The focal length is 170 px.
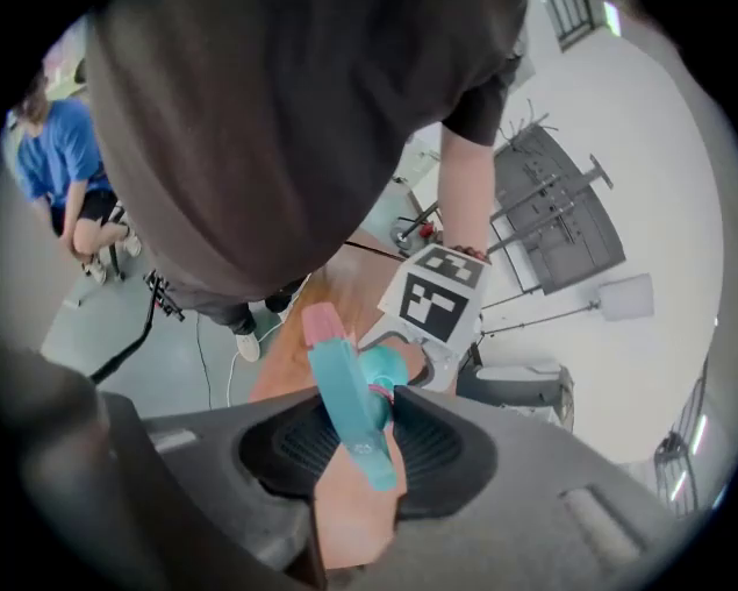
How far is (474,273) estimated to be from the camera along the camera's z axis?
12.7cm

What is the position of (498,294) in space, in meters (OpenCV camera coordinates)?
(1.112, -0.006, 1.319)

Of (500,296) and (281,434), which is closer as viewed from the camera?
(281,434)

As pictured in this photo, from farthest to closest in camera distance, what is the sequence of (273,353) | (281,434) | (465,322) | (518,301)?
(518,301), (273,353), (465,322), (281,434)

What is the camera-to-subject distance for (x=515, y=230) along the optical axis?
1015mm

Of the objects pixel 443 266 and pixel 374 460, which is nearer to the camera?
pixel 374 460

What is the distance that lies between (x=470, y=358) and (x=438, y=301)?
192.9 centimetres

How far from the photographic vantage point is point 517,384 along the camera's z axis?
0.975 metres

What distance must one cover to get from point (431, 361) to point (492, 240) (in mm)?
1546

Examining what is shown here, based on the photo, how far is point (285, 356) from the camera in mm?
331

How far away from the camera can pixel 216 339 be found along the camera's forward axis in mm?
813

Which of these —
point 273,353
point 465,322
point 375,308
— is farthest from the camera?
point 375,308

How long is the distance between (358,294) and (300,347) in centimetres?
20.2

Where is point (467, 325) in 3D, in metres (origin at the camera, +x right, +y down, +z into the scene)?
(0.073, 0.022, 0.120)

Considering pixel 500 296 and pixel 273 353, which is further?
pixel 500 296

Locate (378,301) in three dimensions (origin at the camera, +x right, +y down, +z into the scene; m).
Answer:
(0.026, 0.018, 0.499)

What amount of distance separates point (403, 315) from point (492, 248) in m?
1.365

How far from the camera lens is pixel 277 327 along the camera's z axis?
0.951 meters

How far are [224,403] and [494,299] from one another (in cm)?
206.3

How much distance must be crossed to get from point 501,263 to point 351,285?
1.402 m

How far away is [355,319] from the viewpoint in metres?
0.443

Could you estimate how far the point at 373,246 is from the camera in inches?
22.27

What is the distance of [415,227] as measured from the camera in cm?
170.6
